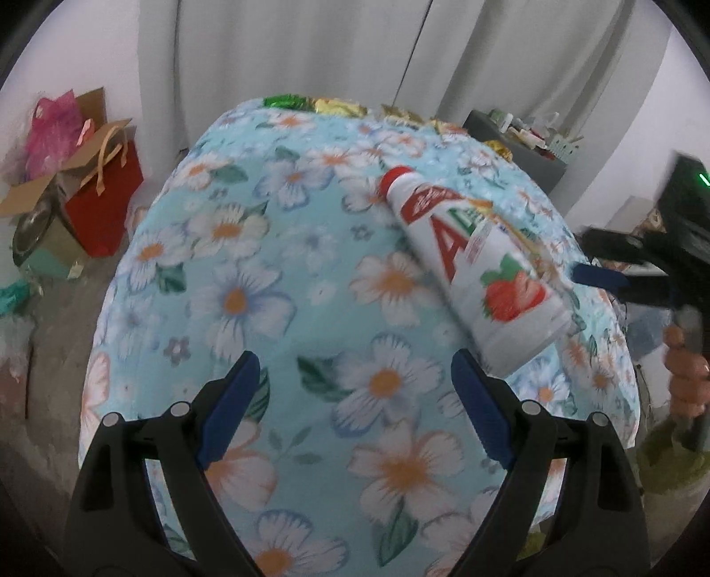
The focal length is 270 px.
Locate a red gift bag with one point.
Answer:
(104,208)

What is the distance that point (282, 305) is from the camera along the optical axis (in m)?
0.164

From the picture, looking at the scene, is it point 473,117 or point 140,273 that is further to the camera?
point 473,117

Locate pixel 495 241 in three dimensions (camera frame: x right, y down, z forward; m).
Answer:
(0.090, -0.027, 0.159)

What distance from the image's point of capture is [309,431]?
0.125 metres

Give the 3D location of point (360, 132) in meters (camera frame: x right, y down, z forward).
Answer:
(0.006, -0.202, 0.330)

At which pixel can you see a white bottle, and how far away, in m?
(475,275), 0.155 m

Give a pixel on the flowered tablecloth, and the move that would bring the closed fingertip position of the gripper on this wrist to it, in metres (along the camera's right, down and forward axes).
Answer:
(266, 266), offset (-0.061, -0.046, 0.047)

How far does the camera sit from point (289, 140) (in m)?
0.278

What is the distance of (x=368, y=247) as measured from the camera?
0.208 meters

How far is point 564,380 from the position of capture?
0.176 metres

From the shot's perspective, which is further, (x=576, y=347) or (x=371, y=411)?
(x=576, y=347)

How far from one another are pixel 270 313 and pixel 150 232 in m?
0.131

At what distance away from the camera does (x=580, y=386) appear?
176mm

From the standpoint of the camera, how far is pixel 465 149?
376mm

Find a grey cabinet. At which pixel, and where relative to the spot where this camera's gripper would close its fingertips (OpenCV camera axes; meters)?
(519, 147), offset (0.719, -0.631, 0.807)

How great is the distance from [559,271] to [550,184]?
51.71 inches

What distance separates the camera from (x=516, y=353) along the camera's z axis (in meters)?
0.127

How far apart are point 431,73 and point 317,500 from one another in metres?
1.230

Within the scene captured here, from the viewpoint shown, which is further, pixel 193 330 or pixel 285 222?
pixel 285 222

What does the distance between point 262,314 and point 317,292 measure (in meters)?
0.038
